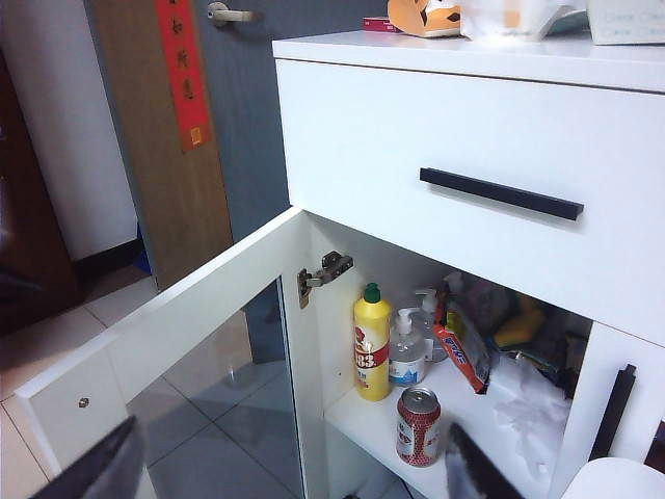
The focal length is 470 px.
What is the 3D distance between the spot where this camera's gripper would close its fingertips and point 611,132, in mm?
334

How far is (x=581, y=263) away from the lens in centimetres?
38.5

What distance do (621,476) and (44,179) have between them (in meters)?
2.040

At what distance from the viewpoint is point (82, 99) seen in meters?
1.855

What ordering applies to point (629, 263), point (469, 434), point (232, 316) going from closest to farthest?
point (629, 263) → point (232, 316) → point (469, 434)

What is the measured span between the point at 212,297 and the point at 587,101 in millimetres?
394

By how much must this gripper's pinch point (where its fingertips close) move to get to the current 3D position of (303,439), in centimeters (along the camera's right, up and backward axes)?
(-5.1, -29.3, -72.3)

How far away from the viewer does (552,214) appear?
1.224ft

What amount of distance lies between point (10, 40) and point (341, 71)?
1670mm

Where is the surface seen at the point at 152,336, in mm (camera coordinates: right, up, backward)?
(-176, -83, -448)

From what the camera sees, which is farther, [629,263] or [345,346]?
[345,346]

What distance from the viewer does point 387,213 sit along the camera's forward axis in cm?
52.4

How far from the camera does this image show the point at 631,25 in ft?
1.198

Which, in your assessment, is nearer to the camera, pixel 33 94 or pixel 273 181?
pixel 273 181

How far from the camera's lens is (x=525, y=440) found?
2.518 ft

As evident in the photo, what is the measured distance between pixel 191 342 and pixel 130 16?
1.407 m

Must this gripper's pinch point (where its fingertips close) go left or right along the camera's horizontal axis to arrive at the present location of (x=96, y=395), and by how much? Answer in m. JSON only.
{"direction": "left", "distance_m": 0.197}

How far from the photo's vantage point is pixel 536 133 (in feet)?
1.224

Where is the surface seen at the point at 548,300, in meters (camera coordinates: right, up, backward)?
(0.185, -0.047, -0.419)

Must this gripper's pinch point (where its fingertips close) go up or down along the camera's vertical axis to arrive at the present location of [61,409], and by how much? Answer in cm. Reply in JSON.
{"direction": "down", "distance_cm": 9.0}

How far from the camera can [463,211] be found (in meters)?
0.448

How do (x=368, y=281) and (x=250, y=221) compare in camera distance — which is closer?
(x=368, y=281)

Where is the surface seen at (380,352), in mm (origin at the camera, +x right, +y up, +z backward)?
(73, -181, -817)

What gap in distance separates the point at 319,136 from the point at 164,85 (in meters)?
1.363

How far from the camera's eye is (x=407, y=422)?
71.0 cm

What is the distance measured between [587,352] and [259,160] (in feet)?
3.385

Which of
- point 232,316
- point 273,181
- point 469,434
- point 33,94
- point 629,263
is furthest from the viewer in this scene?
point 33,94
